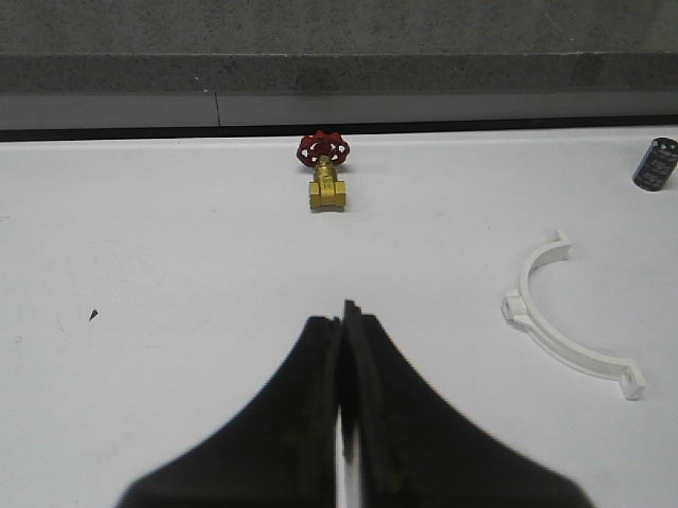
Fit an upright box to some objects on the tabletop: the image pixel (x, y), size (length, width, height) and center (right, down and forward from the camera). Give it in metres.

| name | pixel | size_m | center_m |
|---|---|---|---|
| white curved plastic part | [518, 307] | [0.143, 0.073, 0.019] | [0.163, 0.043, 0.403] |

